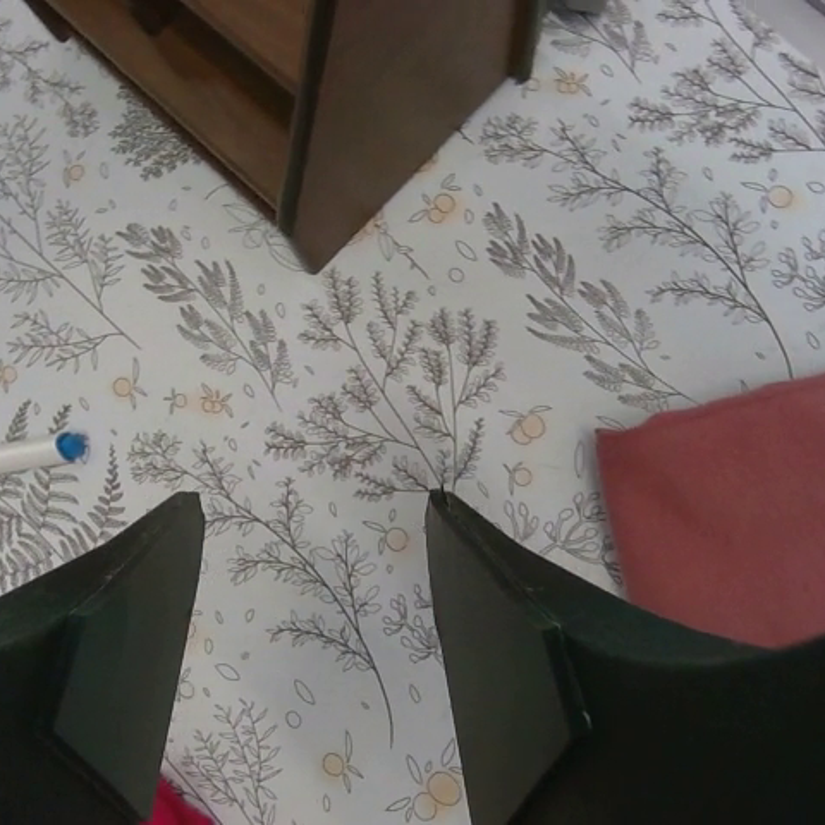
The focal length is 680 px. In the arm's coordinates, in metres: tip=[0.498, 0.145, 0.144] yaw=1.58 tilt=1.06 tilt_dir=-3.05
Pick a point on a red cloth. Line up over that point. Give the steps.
Red cloth: at (736, 497)
Going straight down, the gripper lands at: (360, 525)
Error right in the image ≈ 0.129 m
Error up in the image ≈ 0.008 m
Image right, in the arm's axes = (cos(yaw), sin(yaw)) = (cos(1.58), sin(1.58)) = (-0.009, 1.000)
Image up, in the arm's axes = (-sin(yaw), cos(yaw)) = (-1.000, -0.009)
Move = error right · image right + error up · image up = 0.129 · (-0.009, 1.000) + 0.008 · (-1.000, -0.009) = (-0.009, 0.129) m
New position = tip + move = (0.498, 0.145) + (-0.009, 0.129) = (0.489, 0.274) m
Distance to move = √((-0.009)² + 0.129²) = 0.129 m
Lined up before moving (within 0.02 m)? 0.129 ≥ 0.02, so no
